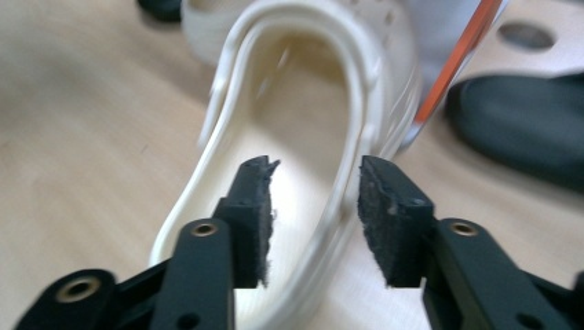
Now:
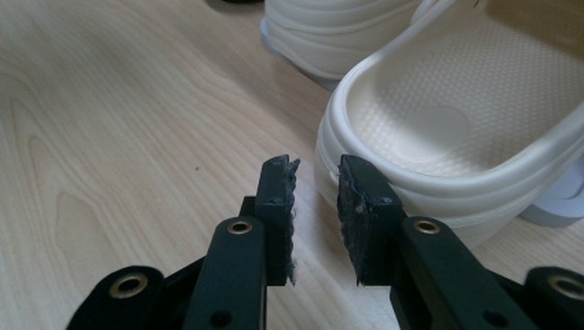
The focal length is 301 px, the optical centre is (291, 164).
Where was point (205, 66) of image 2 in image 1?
[145, 75]
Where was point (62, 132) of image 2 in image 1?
[32, 136]
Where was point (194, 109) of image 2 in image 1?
[138, 108]
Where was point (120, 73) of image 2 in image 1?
[75, 87]
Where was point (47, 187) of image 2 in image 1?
[25, 177]
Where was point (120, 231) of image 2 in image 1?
[88, 198]
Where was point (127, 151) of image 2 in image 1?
[87, 144]
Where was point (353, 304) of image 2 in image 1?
hidden
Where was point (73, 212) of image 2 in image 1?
[49, 190]
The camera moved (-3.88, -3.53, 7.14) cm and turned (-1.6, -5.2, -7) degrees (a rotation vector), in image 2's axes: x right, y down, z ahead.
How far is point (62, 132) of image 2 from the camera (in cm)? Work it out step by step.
Same point in image 1: (32, 136)
Lens distortion: small
With the camera's turn undone = (32, 136) rotated by (1.6, 5.2, 7) degrees = (81, 102)
Disparity in y = 102 - 132 = -30 px
Pixels from centre = 102 - 164 = -62 px
Depth = (focal length × move down - pixels from centre × move ahead) / disparity = (301 × (-3.53) - (-62) × 7.14) / (-30) = (-1062.53 - (-442.68)) / (-30) = -619.85 / (-30) = 20.7 cm
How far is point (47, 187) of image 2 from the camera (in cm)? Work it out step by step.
Same point in image 1: (25, 177)
Lens distortion: small
With the camera's turn undone = (25, 177) rotated by (1.6, 5.2, 7) degrees = (71, 139)
Disparity in y = 139 - 187 = -48 px
Pixels from centre = 139 - 164 = -25 px
Depth = (focal length × move down - pixels from centre × move ahead) / disparity = (301 × (-3.53) - (-25) × 7.14) / (-48) = (-1062.53 - (-178.5)) / (-48) = -884.03 / (-48) = 18.4 cm
